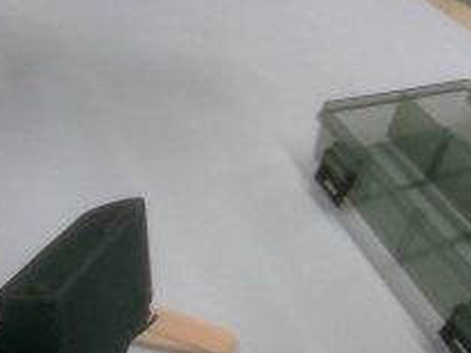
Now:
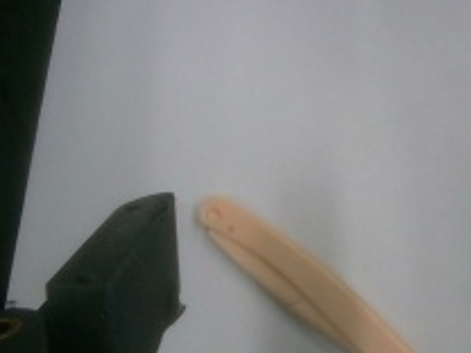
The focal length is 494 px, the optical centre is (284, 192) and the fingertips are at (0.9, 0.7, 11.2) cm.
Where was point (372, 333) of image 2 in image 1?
[191, 328]
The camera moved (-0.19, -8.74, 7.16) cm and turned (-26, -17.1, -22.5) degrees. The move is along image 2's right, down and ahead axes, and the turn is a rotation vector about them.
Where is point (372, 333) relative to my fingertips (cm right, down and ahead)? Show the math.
Match in image 1: (191, 328)
Lens distortion: small
Without the rotation = (191, 328) rotated by (26, 17.1, 22.5) degrees = (339, 87)
Shift in y = 87 - 333 = -246 px
Pixels from centre = 87 - 192 = -105 px
Depth = (focal length * move down - pixels from centre * move ahead) / shift = (494 * (-8.74) - (-105) * 7.16) / (-246) = (-4317.56 - (-751.8)) / (-246) = -3565.76 / (-246) = 14.5 cm
Right of the camera = (x - centre x) * depth / focal length = (372 - 284) * 14.5 / 494 = 2.6 cm
Down from the camera = (y - centre y) * depth / focal length = (333 - 192) * 14.5 / 494 = 4.1 cm
From the fingertips = (right, down, depth) - fingertips = (2.6, 4.1, 14.5) - (0.9, 0.7, 11.2) = (1.7, 3.4, 3.3) cm
Between the fingers? no
